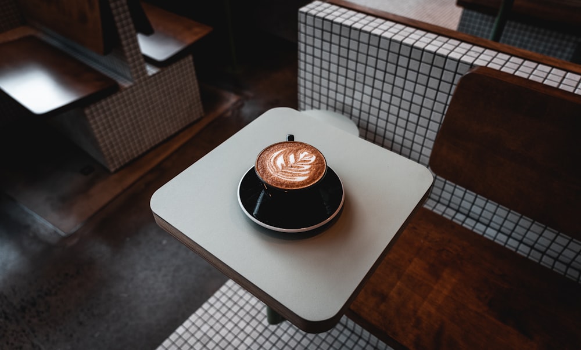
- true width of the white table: 36 centimetres
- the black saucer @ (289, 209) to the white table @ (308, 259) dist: 8 centimetres
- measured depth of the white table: 71 centimetres
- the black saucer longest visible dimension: 15 centimetres
